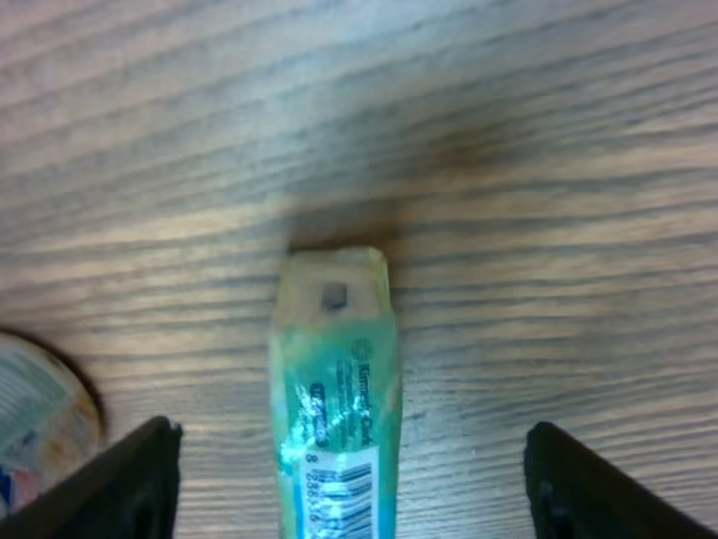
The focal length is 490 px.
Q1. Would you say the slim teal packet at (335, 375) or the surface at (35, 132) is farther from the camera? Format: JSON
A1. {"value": "surface at (35, 132)"}

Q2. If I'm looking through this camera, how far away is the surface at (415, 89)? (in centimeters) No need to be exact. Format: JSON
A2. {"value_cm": 12}

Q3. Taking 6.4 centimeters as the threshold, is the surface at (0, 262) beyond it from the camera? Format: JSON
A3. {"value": true}

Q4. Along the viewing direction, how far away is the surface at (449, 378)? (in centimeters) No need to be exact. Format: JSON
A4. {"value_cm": 15}

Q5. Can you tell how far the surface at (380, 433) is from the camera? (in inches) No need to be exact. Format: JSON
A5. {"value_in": 4}

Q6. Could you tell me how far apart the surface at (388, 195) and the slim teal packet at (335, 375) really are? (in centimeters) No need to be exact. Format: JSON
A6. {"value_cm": 6}

